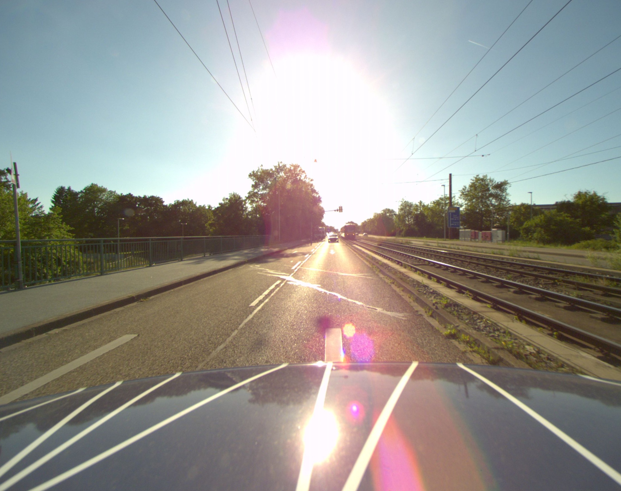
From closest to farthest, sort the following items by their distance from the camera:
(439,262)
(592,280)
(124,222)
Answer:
(592,280)
(439,262)
(124,222)

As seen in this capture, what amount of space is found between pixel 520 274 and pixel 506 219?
4998 centimetres

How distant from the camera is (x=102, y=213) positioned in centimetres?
6808

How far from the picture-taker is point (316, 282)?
876 centimetres

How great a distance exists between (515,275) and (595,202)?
4260 cm

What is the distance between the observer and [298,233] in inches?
2479

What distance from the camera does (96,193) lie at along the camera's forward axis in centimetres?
7600

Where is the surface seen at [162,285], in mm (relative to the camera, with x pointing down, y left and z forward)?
(1254, 4611, 8425)

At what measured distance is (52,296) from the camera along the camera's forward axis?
7.22 metres

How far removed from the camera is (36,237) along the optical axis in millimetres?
28413

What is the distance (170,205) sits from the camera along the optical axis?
7253 centimetres

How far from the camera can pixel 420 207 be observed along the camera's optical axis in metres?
74.4

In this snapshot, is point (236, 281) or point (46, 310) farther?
point (236, 281)

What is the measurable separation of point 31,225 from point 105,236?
43.6 m

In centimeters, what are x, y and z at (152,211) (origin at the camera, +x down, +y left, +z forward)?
(-945, 4277, 7253)

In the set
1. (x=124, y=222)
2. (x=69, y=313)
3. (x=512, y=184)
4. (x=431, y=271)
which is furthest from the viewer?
(x=124, y=222)

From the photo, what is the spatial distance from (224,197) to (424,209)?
2057 inches

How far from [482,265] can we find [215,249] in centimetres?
1662

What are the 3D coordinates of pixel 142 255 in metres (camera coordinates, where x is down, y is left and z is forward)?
(0.43, 7.33, 11.81)

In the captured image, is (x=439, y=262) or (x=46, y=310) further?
(x=439, y=262)

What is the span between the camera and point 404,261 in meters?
13.7

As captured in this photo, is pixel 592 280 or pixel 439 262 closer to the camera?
pixel 592 280

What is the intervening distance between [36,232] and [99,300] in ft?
104
